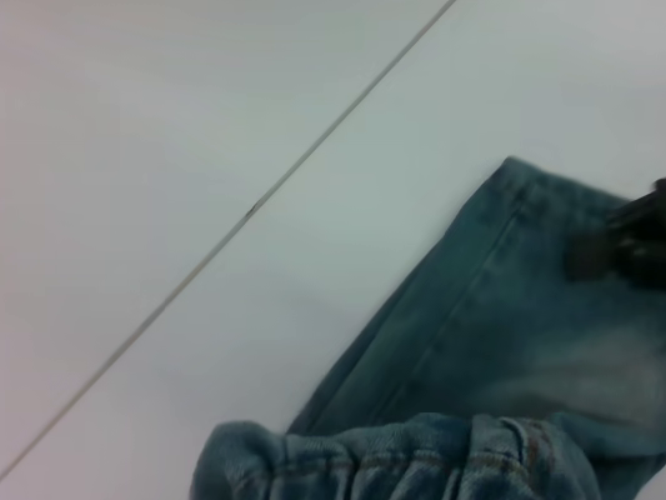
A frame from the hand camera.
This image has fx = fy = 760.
Question: Find the flat denim and give the pixel.
Answer: (511, 319)

